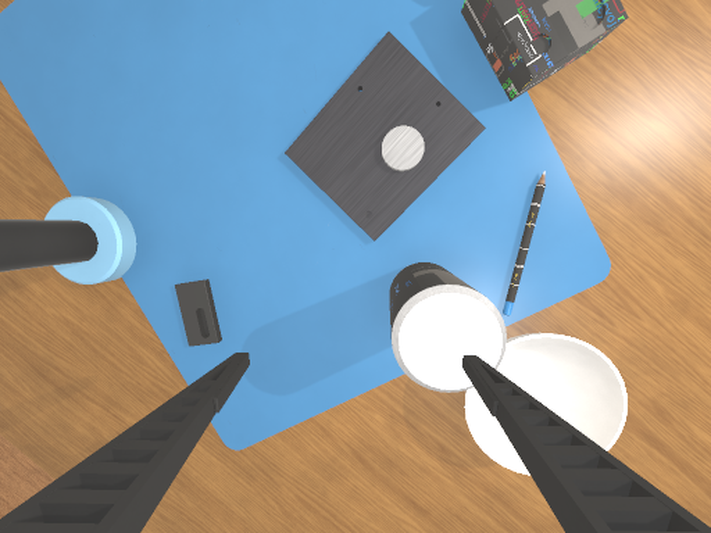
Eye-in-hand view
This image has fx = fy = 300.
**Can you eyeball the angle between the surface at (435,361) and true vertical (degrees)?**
about 90 deg

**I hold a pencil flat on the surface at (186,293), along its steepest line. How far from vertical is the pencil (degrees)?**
about 90 deg

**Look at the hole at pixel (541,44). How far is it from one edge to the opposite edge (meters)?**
about 0.014 m

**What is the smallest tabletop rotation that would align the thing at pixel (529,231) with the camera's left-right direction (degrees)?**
about 80 deg

